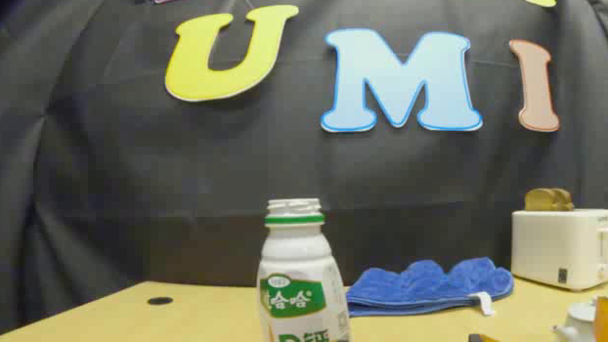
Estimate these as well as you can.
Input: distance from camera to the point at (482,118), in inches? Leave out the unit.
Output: 25
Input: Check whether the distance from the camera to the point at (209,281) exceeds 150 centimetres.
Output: No.
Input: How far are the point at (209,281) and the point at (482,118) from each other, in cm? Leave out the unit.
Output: 81
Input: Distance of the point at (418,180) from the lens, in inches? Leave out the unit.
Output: 25
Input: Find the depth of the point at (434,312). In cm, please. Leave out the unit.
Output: 46
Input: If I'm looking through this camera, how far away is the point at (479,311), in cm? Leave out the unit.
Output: 42
